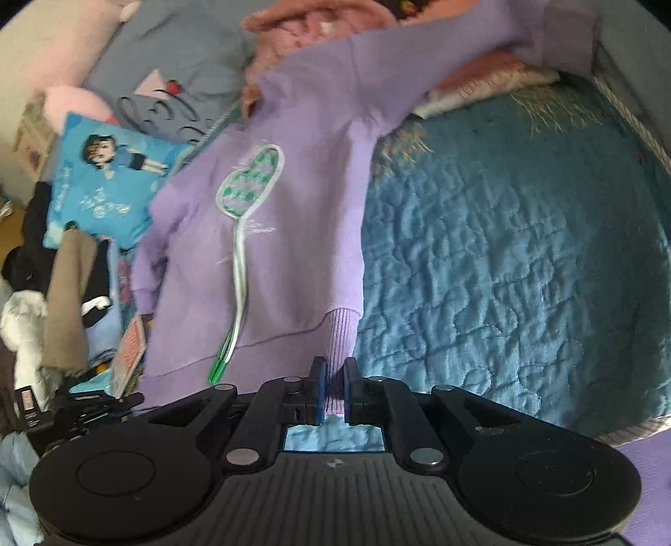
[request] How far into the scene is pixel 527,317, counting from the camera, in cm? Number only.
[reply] 20.0
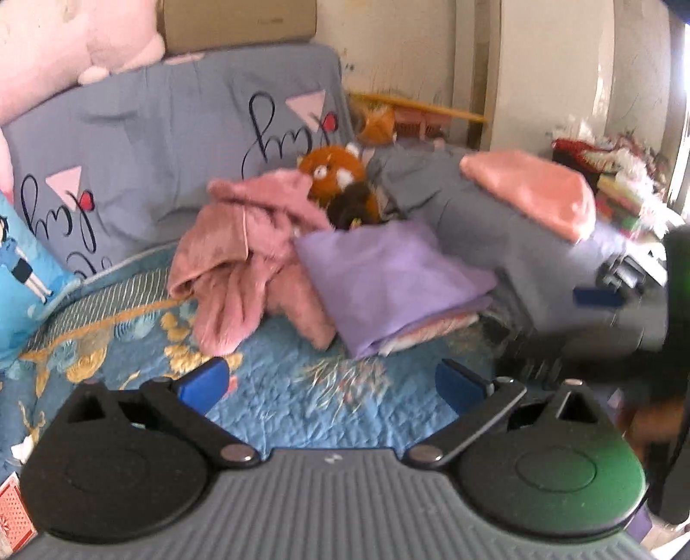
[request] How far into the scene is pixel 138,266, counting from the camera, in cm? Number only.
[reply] 62.4
